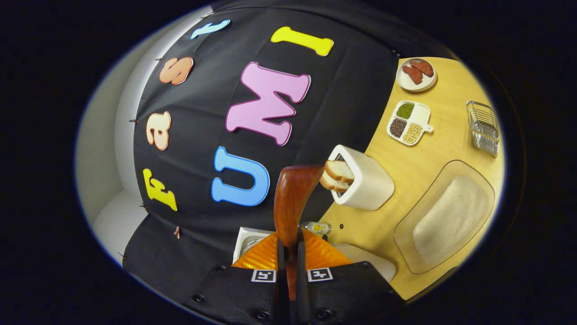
Range to the spot at pixel (x=236, y=109)?
1: 56cm
2: 104cm
1

Range to the spot at pixel (x=350, y=213)?
1: 83cm
2: 53cm
2

Range to the spot at pixel (x=331, y=234)?
1: 38cm
2: 60cm
2

